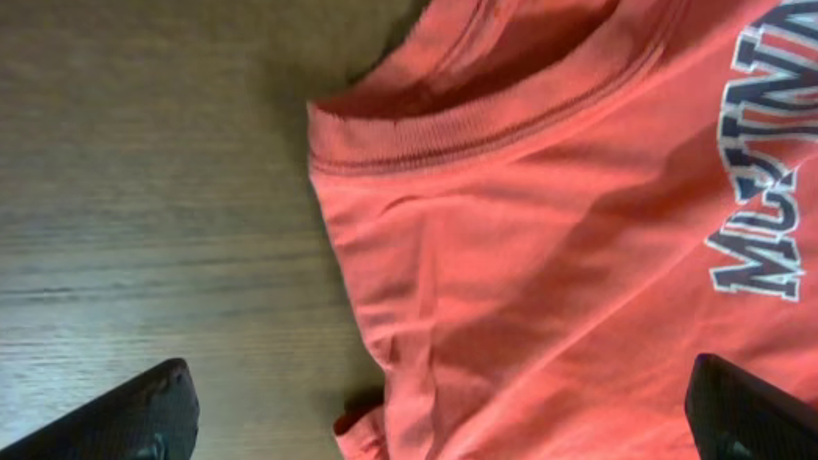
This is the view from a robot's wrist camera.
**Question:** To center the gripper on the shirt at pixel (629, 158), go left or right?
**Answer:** right

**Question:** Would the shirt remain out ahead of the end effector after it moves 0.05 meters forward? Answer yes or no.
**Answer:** yes

